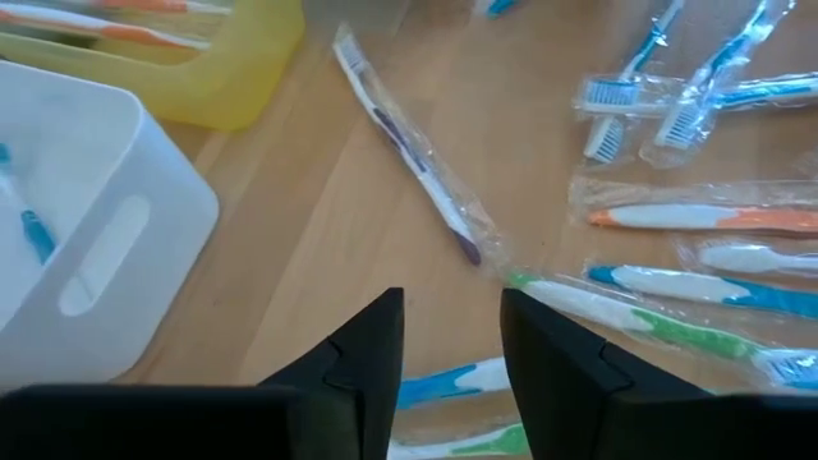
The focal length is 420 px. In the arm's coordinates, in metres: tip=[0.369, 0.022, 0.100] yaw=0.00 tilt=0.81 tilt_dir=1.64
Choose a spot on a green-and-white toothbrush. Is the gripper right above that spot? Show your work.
Green-and-white toothbrush: at (628, 317)
Where the gripper would land: (452, 364)
Error right in the picture ≈ 0.085 m
Error up in the picture ≈ 0.019 m
Picture right, in the arm's axes = (cos(yaw), sin(yaw)) = (cos(0.00), sin(0.00)) = (1.000, 0.000)
Picture up, in the arm's axes = (-sin(yaw), cos(yaw)) = (0.000, 1.000)
Move = error right * picture right + error up * picture up = 0.085 * (1.000, 0.000) + 0.019 * (0.000, 1.000) = (0.085, 0.019) m
Target = tip + move = (0.369, 0.022) + (0.085, 0.019) = (0.454, 0.041) m
Length of the move = sqrt(0.085^2 + 0.019^2) = 0.087 m
Lined up (within 0.02 m)? 0.087 >= 0.02, so no
